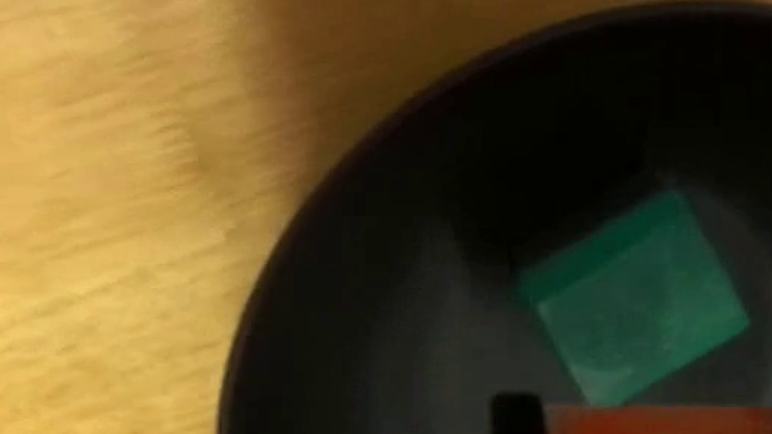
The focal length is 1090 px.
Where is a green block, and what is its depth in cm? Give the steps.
Position in the image: (634, 302)
Opposite edges: (554, 348), (715, 254)
Size in the image = √((715 - 554)² + (348 - 254)²) = 186 px
True size ≈ 3.9 cm
Distance = focal length · true size / size in the image = 1090 · 3.9 / 186 = 22.9 cm
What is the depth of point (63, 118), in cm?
23.9
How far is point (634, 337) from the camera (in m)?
0.234
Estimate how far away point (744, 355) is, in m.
0.271
